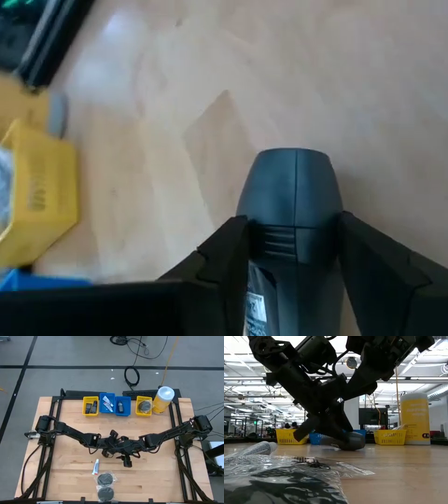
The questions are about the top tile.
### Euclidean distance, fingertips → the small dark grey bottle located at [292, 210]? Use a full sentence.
The gap from the gripper tips to the small dark grey bottle located at [292, 210] is around 1.8 cm.

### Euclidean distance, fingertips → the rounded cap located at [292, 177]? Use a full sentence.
The gap from the gripper tips to the rounded cap located at [292, 177] is around 2.1 cm.

